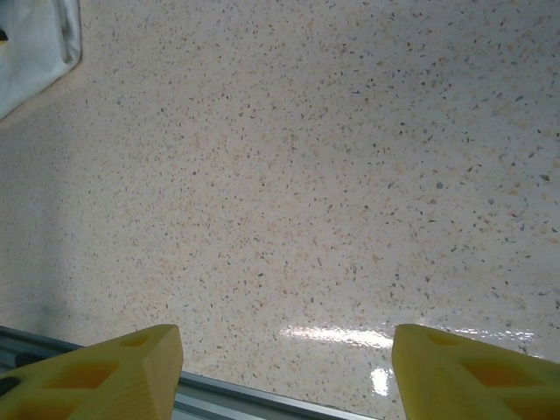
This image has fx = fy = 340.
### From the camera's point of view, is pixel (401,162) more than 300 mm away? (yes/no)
No

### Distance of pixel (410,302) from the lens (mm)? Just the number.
215

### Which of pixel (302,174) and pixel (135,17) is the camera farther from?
pixel (135,17)

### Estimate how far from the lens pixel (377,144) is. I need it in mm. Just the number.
220

